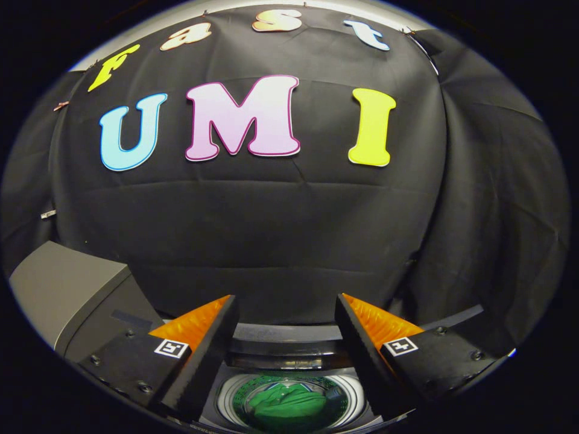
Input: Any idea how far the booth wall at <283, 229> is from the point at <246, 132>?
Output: about 365 millimeters
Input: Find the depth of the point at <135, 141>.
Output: about 476 millimeters
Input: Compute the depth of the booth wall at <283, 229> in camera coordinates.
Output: about 637 millimeters
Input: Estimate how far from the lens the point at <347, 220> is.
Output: about 647 millimeters
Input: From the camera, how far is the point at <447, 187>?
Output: about 598 millimeters
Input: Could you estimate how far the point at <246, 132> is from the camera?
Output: about 525 millimeters
